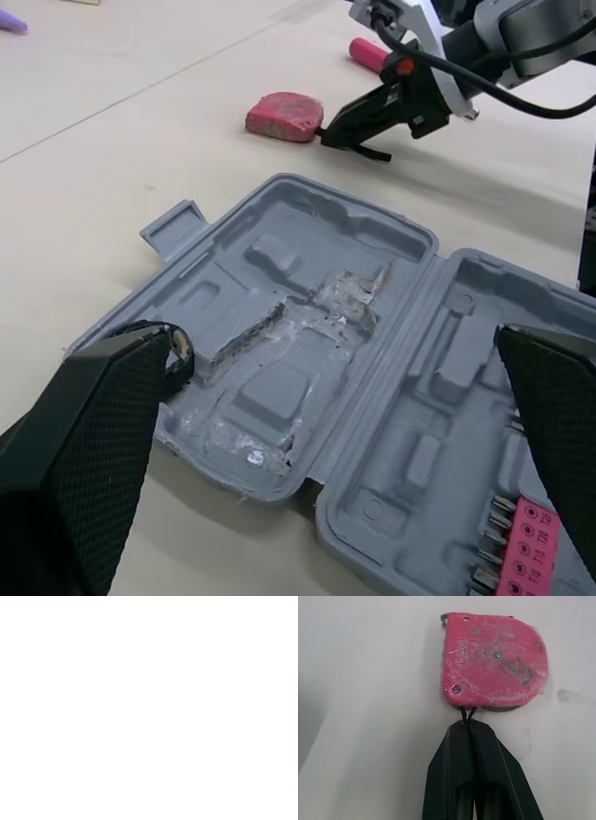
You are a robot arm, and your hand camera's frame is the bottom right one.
Input: Tell me if the tape measure at (x=495, y=662) is beyond 22 cm from the camera. Write 1 for yes and 0 for no.
Output: 0
Input: camera to the point at (x=468, y=745) distance pls
Round it.
Output: about 7 cm
Input: Estimate depth: the point at (x=328, y=809). Round it.
Output: about 9 cm
Input: What depth would a depth sensor at the camera report for the point at (x=494, y=680)? Round it.
Output: about 9 cm
Input: Between the tape measure at (x=495, y=662) and the point at (x=482, y=725), what's the distance? Round it.
Output: about 4 cm
Input: Would you say the point at (x=428, y=732) lies more than 5 cm from where the camera is? Write 1 for yes and 0 for no.
Output: 1
Input: Using depth, how far is the point at (x=468, y=745) from the point at (x=536, y=733)? Round it.
Output: about 5 cm
Input: What's the camera's distance to the point at (x=536, y=733)? Round it.
Output: about 10 cm
